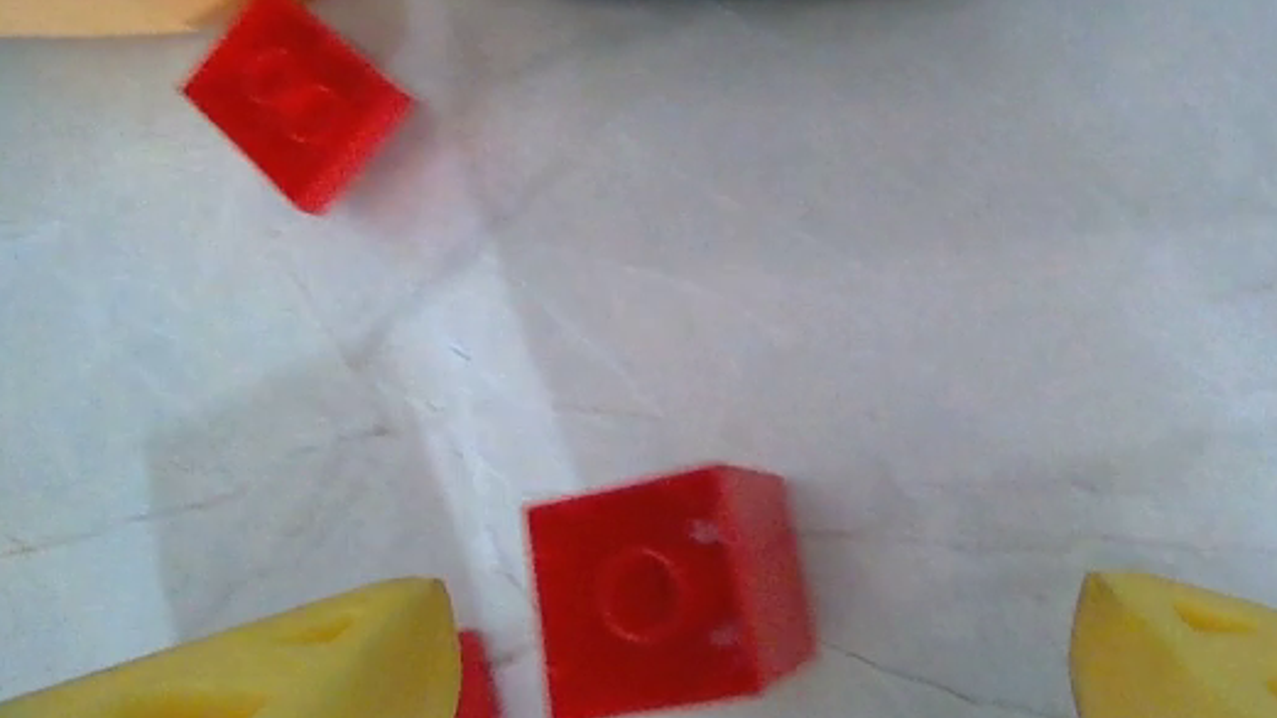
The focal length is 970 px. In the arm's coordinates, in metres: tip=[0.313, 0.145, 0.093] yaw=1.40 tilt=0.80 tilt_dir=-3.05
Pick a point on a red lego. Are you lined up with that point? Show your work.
Red lego: pixel (672, 589)
Going straight down, the gripper lands at: (878, 599)
Error right in the picture ≈ -0.025 m
Error up in the picture ≈ 0.003 m
Picture right, in the arm's axes = (cos(yaw), sin(yaw)) = (cos(1.40), sin(1.40)) = (0.170, 0.985)
Picture up, in the arm's axes = (-sin(yaw), cos(yaw)) = (-0.985, 0.170)
Move = error right * picture right + error up * picture up = -0.025 * (0.170, 0.985) + 0.003 * (-0.985, 0.170) = (-0.007, -0.024) m
Goal = tip + move = (0.313, 0.145) + (-0.007, -0.024) = (0.306, 0.121) m
Distance to move = sqrt((-0.007)^2 + (-0.024)^2) = 0.025 m
Lined up (within 0.02 m)? 0.025 >= 0.02, so no
